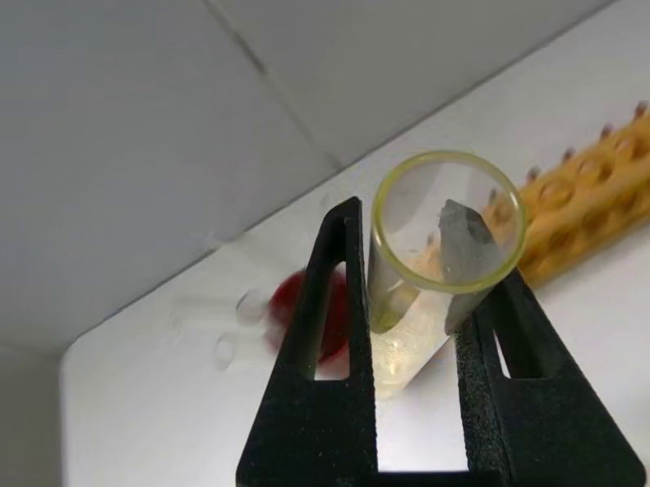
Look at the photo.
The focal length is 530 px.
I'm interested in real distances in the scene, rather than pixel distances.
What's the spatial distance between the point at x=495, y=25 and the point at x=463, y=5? Around 0.047 metres.
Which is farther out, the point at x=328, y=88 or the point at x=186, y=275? The point at x=186, y=275.
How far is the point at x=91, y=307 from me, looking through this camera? Around 0.612 metres.
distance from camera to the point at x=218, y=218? Around 0.568 metres.
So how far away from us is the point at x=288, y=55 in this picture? Around 0.442 metres.
